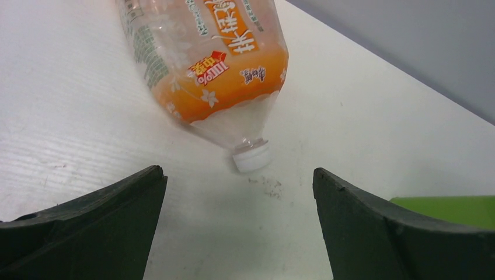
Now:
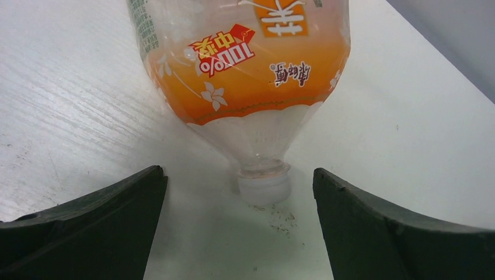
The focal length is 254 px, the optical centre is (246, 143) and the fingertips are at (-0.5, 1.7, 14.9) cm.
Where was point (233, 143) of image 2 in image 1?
[226, 128]
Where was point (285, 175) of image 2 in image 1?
[266, 146]
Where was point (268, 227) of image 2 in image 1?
[262, 194]
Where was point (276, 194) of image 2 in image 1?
[263, 161]
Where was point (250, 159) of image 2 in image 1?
[239, 141]
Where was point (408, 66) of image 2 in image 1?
[337, 58]
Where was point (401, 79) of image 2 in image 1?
[335, 68]
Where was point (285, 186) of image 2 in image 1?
[267, 154]
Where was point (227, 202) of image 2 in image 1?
[226, 180]
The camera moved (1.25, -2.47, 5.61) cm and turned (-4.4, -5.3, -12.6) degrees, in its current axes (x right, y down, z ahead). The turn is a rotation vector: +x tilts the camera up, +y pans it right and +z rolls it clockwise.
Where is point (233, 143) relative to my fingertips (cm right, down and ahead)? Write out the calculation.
Match in image 1: (226, 128)
Lens distortion: small
With the camera's turn undone = (226, 128) rotated by (4.4, 5.3, 12.6) degrees = (255, 107)
Disparity in y = 107 - 143 = -36 px
Pixels from centre = 107 - 143 = -36 px
Depth = (focal length · move down - pixels from centre · move ahead) / disparity = (254 · (-2.47) - (-36) · 5.61) / (-36) = (-627.38 - (-201.96)) / (-36) = -425.42 / (-36) = 11.8 cm
Right of the camera = (x - centre x) · depth / focal length = (233 - 246) · 11.8 / 254 = -0.6 cm
Down from the camera = (y - centre y) · depth / focal length = (143 - 143) · 11.8 / 254 = 0.0 cm
From the fingertips = (right, down, depth) - fingertips = (-0.6, 0.0, 11.8) - (-0.5, 1.7, 14.9) = (-0.1, -1.7, -3.1) cm
Would closing now pinch that exact spot? no
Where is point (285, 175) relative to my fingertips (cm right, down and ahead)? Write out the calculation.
Match in image 1: (266, 146)
Lens distortion: small
With the camera's turn undone = (266, 146) rotated by (4.4, 5.3, 12.6) degrees = (291, 133)
Disparity in y = 133 - 175 = -42 px
Pixels from centre = 133 - 143 = -10 px
Depth = (focal length · move down - pixels from centre · move ahead) / disparity = (254 · (-2.47) - (-10) · 5.61) / (-42) = (-627.38 - (-56.1)) / (-42) = -571.28 / (-42) = 13.6 cm
Right of the camera = (x - centre x) · depth / focal length = (285 - 246) · 13.6 / 254 = 2.1 cm
Down from the camera = (y - centre y) · depth / focal length = (175 - 143) · 13.6 / 254 = 1.7 cm
From the fingertips = (right, down, depth) - fingertips = (2.1, 1.7, 13.6) - (-0.5, 1.7, 14.9) = (2.6, 0.0, -1.3) cm
Would closing now pinch that exact spot? maybe
